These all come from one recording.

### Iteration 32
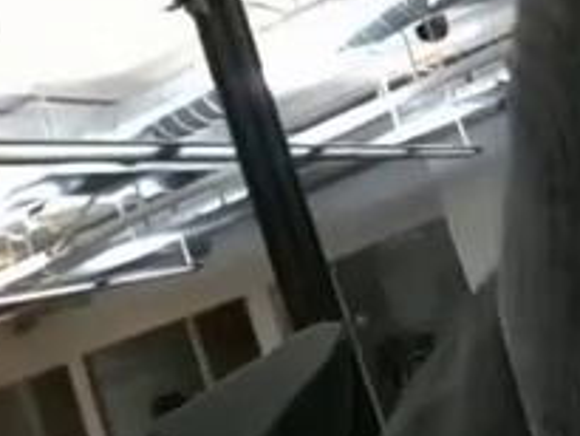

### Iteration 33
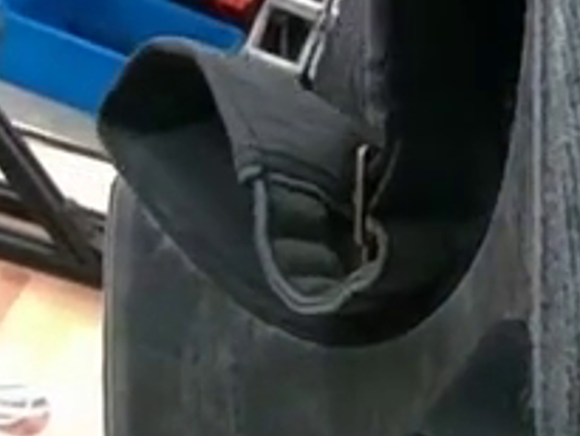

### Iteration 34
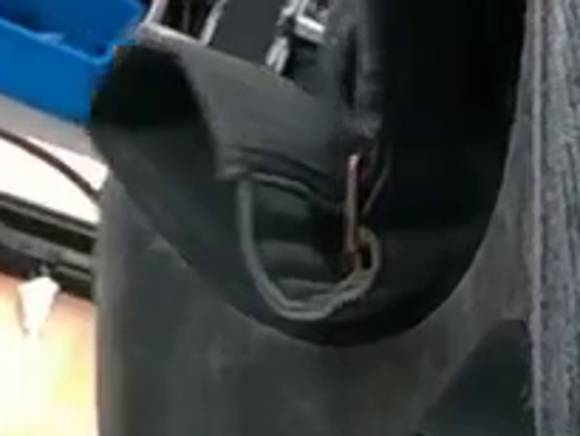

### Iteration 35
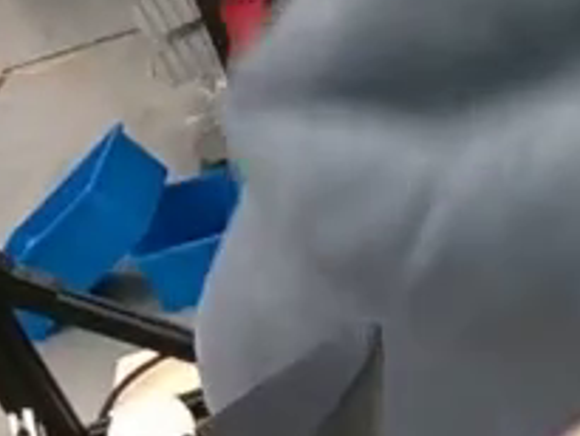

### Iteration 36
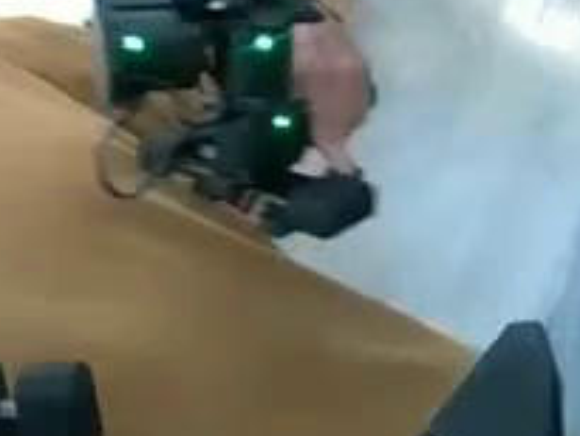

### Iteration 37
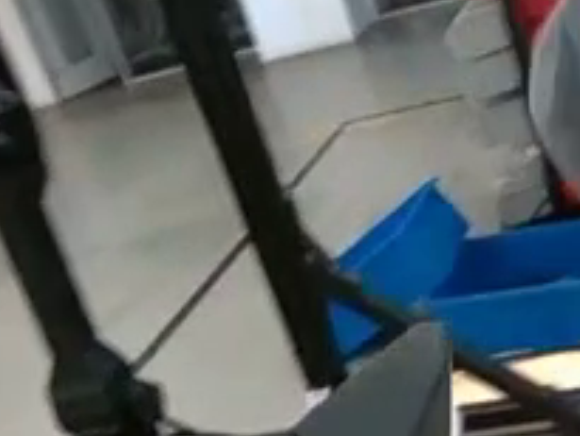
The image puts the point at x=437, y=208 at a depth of 2.85 metres.
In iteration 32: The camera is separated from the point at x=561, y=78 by 0.09 metres.
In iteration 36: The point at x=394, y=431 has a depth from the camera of 0.63 metres.
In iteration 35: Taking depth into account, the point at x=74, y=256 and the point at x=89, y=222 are 0.11 metres apart.
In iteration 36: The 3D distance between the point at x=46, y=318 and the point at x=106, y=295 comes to 0.04 metres.
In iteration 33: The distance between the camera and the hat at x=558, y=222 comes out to 0.08 metres.
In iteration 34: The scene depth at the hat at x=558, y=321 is 0.08 metres.
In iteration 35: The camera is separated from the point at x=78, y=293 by 0.75 metres.
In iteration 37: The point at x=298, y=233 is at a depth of 0.81 metres.
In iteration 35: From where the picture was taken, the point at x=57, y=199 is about 2.71 metres away.
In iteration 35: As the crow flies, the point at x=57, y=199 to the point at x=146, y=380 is 1.87 metres.
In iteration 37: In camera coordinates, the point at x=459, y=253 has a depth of 2.83 metres.
